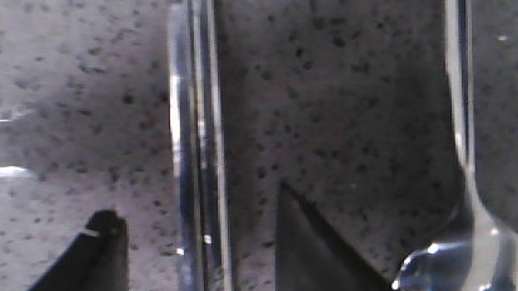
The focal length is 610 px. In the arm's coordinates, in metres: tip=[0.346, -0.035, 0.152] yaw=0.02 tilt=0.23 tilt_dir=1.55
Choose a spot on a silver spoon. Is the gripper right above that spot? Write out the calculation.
Silver spoon: at (468, 277)
Spot straight below the gripper: (206, 194)
Gap right in the image: about 0.067 m
Gap up in the image: about -0.024 m
Image right, in the arm's axes = (cos(yaw), sin(yaw)) = (cos(0.02), sin(0.02)) = (1.000, 0.020)
Image up, in the arm's axes = (-sin(yaw), cos(yaw)) = (-0.020, 1.000)
Move = gap right * image right + gap up * image up = 0.067 * (1.000, 0.020) + (-0.024) * (-0.020, 1.000) = (0.067, -0.023) m
Target = tip + move = (0.346, -0.035) + (0.067, -0.023) = (0.413, -0.058) m
Distance to move = sqrt(0.067^2 + (-0.023)^2) = 0.071 m
Lined up (within 0.02 m)? 0.071 >= 0.02, so no
